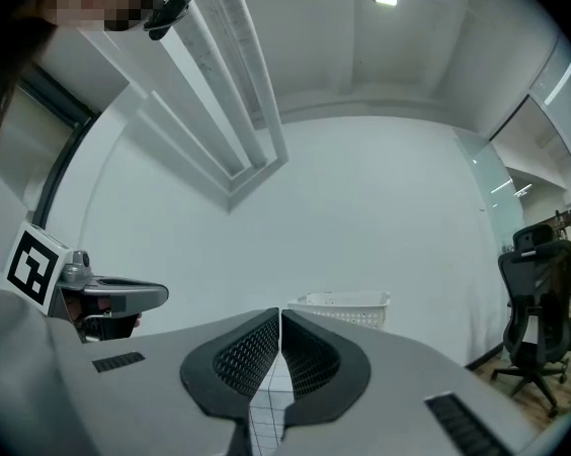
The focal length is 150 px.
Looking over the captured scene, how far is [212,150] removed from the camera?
105.0 centimetres

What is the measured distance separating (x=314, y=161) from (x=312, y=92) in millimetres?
1430

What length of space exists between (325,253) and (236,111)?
107.5 cm

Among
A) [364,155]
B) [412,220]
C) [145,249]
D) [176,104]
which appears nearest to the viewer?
[145,249]

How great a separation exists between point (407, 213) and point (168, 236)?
151.4 centimetres

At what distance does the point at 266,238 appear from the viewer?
1.116 meters

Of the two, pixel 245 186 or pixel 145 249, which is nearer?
pixel 145 249

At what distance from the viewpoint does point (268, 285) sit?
39.91 inches

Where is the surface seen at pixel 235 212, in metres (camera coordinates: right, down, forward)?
(-0.415, -0.128, 1.230)

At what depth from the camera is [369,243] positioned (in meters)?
0.971

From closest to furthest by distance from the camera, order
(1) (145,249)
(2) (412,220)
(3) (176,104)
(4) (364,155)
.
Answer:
(1) (145,249), (3) (176,104), (2) (412,220), (4) (364,155)

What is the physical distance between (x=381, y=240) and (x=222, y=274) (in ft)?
3.796

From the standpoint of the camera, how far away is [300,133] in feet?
4.446

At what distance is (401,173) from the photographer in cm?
106.3

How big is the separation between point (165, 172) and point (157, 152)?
0.360 ft

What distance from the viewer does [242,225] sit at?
118.2cm

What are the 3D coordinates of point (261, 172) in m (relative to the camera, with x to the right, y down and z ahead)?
(-0.207, -0.491, 1.298)

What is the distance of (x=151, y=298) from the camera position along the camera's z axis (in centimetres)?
14.0

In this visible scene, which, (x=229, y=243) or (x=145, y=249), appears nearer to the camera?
(x=145, y=249)

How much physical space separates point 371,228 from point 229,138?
1.240m

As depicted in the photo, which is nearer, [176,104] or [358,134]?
[176,104]

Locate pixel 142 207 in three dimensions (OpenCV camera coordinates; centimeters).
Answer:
(-59.9, -9.0, 49.7)

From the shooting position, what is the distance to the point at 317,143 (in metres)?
1.285
